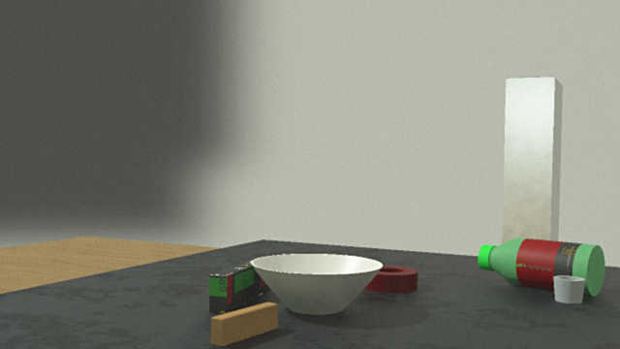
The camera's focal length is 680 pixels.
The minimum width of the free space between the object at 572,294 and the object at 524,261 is 0.5 centimeters.
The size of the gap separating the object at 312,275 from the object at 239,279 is 1.0 centimeters.
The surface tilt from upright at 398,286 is 0°.
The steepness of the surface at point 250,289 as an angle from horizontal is 90°.
